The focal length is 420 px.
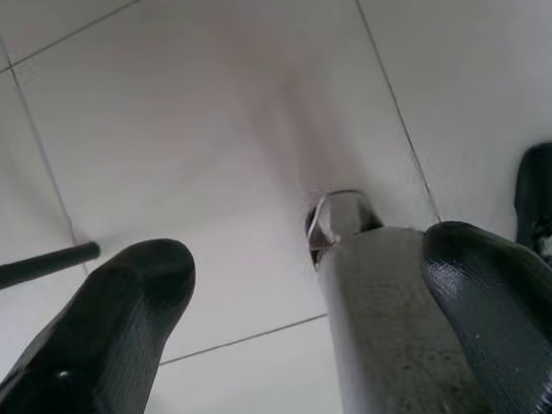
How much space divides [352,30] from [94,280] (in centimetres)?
58.9

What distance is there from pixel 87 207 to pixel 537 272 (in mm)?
717

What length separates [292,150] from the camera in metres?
0.61

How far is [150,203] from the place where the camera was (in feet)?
2.20

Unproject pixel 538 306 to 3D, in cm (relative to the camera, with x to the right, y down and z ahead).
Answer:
(4.1, 1.6, 6.6)

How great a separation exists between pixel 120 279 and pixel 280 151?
21.64 inches

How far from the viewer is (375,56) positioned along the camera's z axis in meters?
0.58

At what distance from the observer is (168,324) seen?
0.300 ft

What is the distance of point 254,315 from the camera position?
66.1cm

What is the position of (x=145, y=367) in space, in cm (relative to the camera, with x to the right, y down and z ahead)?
(-2.4, 3.0, 7.7)

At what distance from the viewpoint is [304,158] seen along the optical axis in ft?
2.01

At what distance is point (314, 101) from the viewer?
0.60 m

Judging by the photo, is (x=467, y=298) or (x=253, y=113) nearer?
(x=467, y=298)

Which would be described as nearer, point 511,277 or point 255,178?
point 511,277

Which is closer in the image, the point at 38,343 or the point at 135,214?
the point at 38,343

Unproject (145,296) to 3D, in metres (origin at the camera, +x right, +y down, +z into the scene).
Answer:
(-0.025, 0.017, 0.078)

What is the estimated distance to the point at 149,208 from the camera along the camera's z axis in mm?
671

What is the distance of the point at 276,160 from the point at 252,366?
336 millimetres

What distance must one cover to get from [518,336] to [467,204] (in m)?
0.57

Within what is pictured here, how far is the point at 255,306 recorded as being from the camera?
0.66 m
